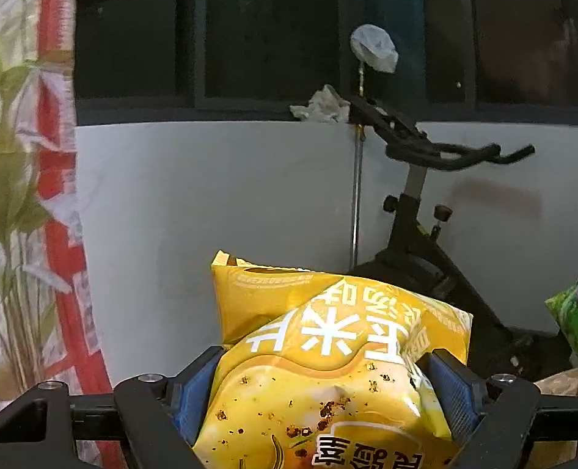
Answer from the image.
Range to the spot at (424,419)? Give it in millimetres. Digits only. 102
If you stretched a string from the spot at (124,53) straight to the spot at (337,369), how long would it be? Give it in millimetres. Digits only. 1265
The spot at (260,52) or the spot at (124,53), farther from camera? spot at (260,52)
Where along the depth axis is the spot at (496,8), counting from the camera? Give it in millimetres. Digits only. 1325
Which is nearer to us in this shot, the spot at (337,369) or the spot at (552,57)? spot at (337,369)
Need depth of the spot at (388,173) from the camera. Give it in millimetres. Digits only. 1627
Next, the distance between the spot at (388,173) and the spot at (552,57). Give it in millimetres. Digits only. 721
